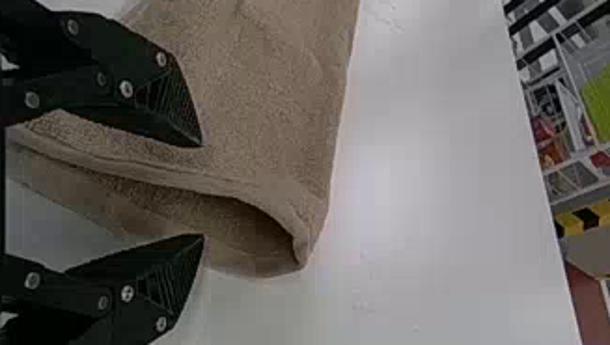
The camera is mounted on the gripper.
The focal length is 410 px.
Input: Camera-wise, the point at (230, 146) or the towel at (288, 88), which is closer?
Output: The point at (230, 146).
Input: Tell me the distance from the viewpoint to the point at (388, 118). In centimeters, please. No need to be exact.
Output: 39cm.
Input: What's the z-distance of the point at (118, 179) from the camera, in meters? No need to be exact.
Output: 0.22m.
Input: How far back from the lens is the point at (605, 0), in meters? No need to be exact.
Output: 1.65m.
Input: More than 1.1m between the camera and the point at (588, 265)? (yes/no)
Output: Yes.
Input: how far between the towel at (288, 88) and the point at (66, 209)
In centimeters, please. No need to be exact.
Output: 16cm.
